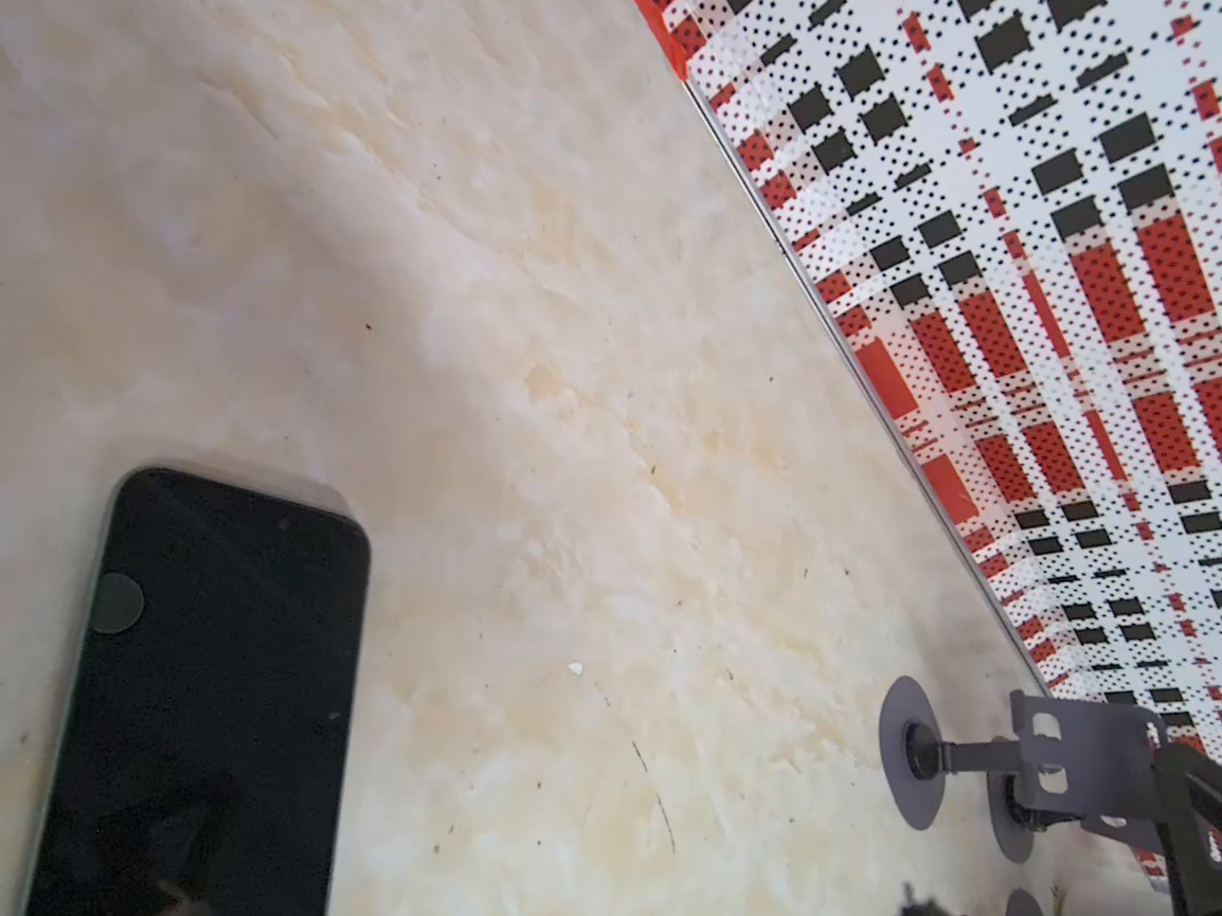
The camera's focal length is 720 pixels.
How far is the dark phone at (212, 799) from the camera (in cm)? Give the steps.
Real size ≈ 7.1 cm
Opposite edges: (57, 766), (336, 827)
Apparent size = √((336 - 57)² + (827 - 766)²) = 286 px
Depth = focal length · real size / apparent size = 720 · 7.1 / 286 = 17.9 cm
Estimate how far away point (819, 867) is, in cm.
36.5
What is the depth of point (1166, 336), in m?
0.461
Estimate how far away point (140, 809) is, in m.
0.174
